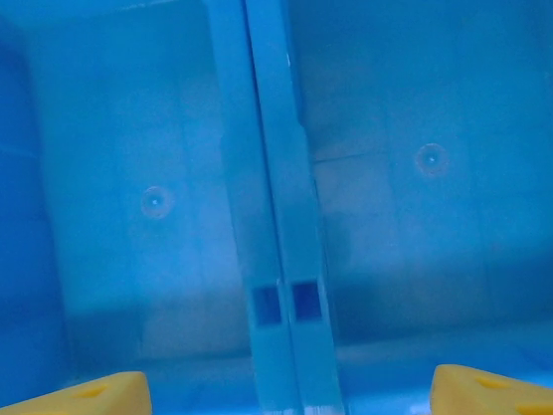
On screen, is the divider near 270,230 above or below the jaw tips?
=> Above
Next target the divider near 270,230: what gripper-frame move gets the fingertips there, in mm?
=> Left by 5 millimeters / up by 29 millimeters / forward by 26 millimeters
